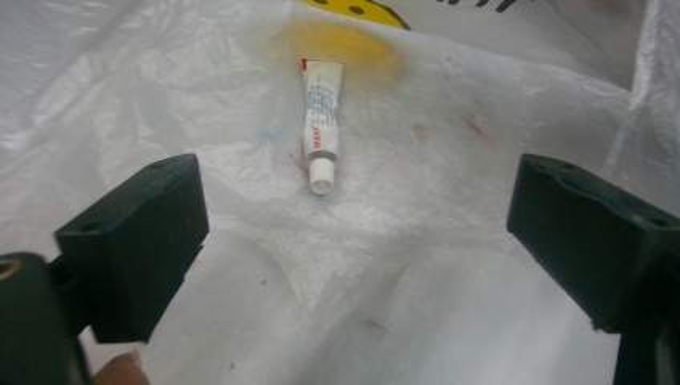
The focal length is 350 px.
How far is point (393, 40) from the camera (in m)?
0.310
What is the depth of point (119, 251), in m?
0.062
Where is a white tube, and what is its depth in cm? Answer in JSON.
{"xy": [321, 72], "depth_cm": 25.7}
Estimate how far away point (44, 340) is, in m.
0.048
